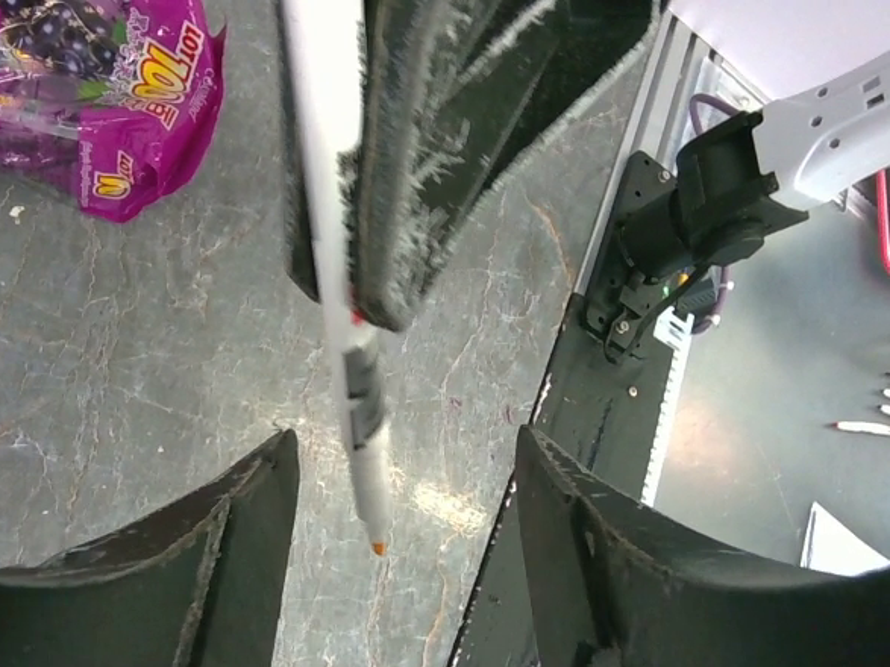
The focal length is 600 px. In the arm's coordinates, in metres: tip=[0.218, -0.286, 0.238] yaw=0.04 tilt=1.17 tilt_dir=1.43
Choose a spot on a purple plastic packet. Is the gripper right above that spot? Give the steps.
Purple plastic packet: at (87, 97)
Where the gripper would land: (262, 494)
Error right in the picture ≈ -0.110 m
Error up in the picture ≈ 0.194 m
Picture right, in the arm's axes = (cos(yaw), sin(yaw)) = (cos(0.04), sin(0.04)) = (0.999, 0.040)
Picture up, in the arm's axes = (-sin(yaw), cos(yaw)) = (-0.040, 0.999)
Move = error right × picture right + error up × picture up = -0.110 × (0.999, 0.040) + 0.194 × (-0.040, 0.999) = (-0.118, 0.189) m
Target = tip + move = (0.218, -0.286) + (-0.118, 0.189) = (0.100, -0.097) m
Length of the move = √((-0.118)² + 0.189²) = 0.223 m
Lined up (within 0.02 m)? 0.223 ≥ 0.02, so no
